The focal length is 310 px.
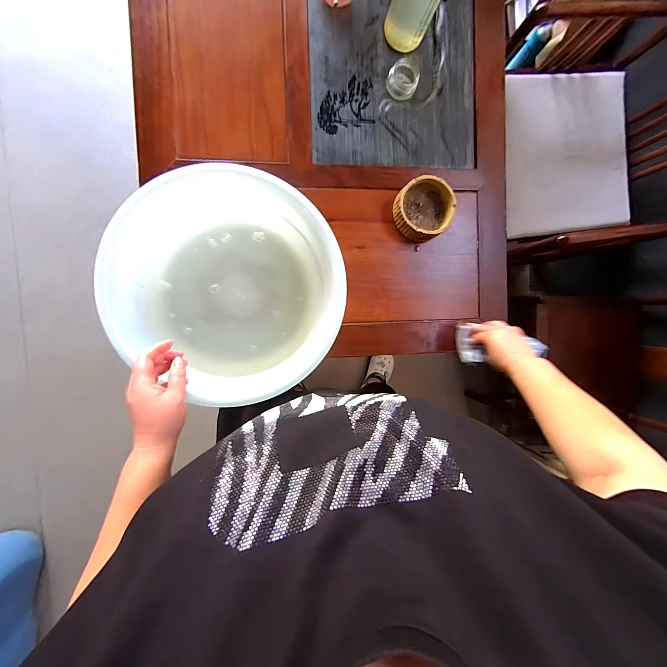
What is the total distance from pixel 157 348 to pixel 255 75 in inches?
22.54

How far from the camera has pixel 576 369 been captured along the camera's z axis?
3.821 feet

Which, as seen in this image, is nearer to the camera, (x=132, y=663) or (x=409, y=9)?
(x=132, y=663)

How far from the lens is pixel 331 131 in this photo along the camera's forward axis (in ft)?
2.117

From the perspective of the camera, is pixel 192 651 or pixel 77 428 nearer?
pixel 192 651

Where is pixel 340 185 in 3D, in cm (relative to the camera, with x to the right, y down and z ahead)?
(1.5, -31.1, 64.5)

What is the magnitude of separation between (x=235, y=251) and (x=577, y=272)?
1327 millimetres

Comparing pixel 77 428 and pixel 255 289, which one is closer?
pixel 255 289

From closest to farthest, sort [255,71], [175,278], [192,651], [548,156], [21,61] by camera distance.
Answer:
[192,651], [175,278], [255,71], [548,156], [21,61]

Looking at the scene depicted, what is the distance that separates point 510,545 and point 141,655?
22.9 cm

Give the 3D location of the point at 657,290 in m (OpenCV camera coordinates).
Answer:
(1.045, -0.139, 0.988)

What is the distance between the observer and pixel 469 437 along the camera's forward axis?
0.262 meters

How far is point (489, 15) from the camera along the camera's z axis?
0.657 metres

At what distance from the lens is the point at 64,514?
1272 mm

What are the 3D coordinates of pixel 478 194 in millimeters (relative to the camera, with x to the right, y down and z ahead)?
(322, -309, 683)

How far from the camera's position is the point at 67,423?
1.286 meters

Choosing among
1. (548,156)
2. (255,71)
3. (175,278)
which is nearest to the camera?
(175,278)

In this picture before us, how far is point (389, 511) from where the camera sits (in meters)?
0.222

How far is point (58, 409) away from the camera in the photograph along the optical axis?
1.259 metres

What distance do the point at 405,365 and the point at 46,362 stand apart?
145.3 centimetres

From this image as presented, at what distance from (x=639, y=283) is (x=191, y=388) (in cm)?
139.2

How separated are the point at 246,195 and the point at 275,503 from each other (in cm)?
49.0

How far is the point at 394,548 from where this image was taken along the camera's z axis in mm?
202
